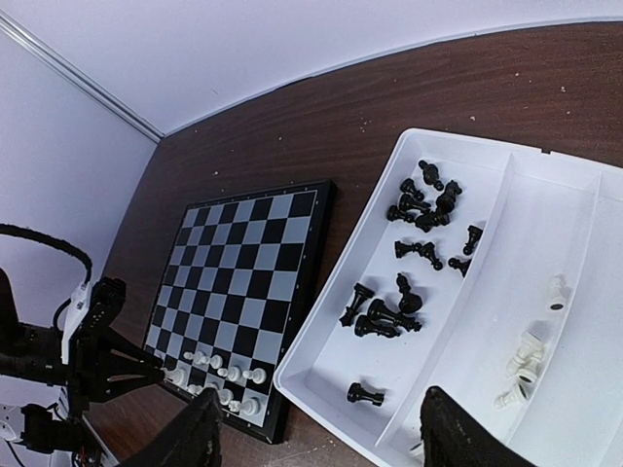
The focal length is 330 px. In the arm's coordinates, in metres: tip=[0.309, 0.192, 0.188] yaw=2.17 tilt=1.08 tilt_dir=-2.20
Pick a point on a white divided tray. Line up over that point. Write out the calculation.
White divided tray: pixel (548, 209)
Going straight down, the gripper lands at: (443, 404)
Error right in the picture: about 0.121 m
Error up in the picture: about 0.134 m
Picture right, in the arm's axes = (cos(yaw), sin(yaw)) = (cos(2.17), sin(2.17)) = (-0.564, 0.826)
Picture up, in the arm's axes = (-sin(yaw), cos(yaw)) = (-0.826, -0.564)
Move = error right * picture right + error up * picture up = 0.121 * (-0.564, 0.826) + 0.134 * (-0.826, -0.564) = (-0.179, 0.024) m
Goal = tip + move = (0.309, 0.192) + (-0.179, 0.024) = (0.130, 0.216) m
Distance to move = sqrt((-0.179)^2 + 0.024^2) = 0.181 m
Already lined up (within 0.02 m)? 0.181 >= 0.02, so no
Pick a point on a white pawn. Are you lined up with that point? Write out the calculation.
White pawn: pixel (516, 396)
Going straight down, the gripper lands at: (443, 404)
Error right in the picture: about 0.056 m
Error up in the picture: about -0.005 m (as if seen from straight overhead; perspective puts the point's pixel above the landing spot)
Picture right, in the arm's axes = (cos(yaw), sin(yaw)) = (cos(2.17), sin(2.17)) = (-0.564, 0.826)
Picture up, in the arm's axes = (-sin(yaw), cos(yaw)) = (-0.826, -0.564)
Move = error right * picture right + error up * picture up = 0.056 * (-0.564, 0.826) + (-0.005) * (-0.826, -0.564) = (-0.027, 0.049) m
Goal = tip + move = (0.309, 0.192) + (-0.027, 0.049) = (0.282, 0.241) m
Distance to move = sqrt((-0.027)^2 + 0.049^2) = 0.056 m
Lined up (within 0.02 m)? 0.056 >= 0.02, so no
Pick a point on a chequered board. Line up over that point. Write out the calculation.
Chequered board: pixel (237, 292)
Going straight down, the gripper lands at: (443, 404)
Error right in the picture: about -0.208 m
Error up in the picture: about 0.137 m
Picture right, in the arm's axes = (cos(yaw), sin(yaw)) = (cos(2.17), sin(2.17)) = (-0.564, 0.826)
Picture up, in the arm's axes = (-sin(yaw), cos(yaw)) = (-0.826, -0.564)
Move = error right * picture right + error up * picture up = -0.208 * (-0.564, 0.826) + 0.137 * (-0.826, -0.564) = (0.004, -0.249) m
Goal = tip + move = (0.309, 0.192) + (0.004, -0.249) = (0.313, -0.057) m
Distance to move = sqrt(0.004^2 + (-0.249)^2) = 0.249 m
Already lined up (within 0.02 m)? 0.249 >= 0.02, so no
